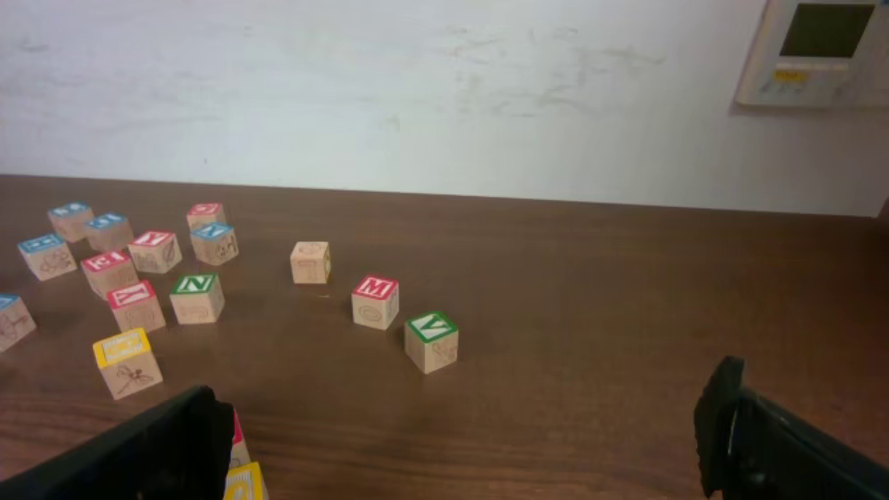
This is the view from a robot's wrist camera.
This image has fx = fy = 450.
If the block at (x=375, y=293) had been mistakenly moved to exactly where the wooden cube at (x=125, y=359) is, which way would it need to go back in the image, right or left? -> Right
Approaching the wooden cube at (x=125, y=359) to sweep it apart from the block at (x=375, y=293): come at it from the left or right, in camera terms? -> Right
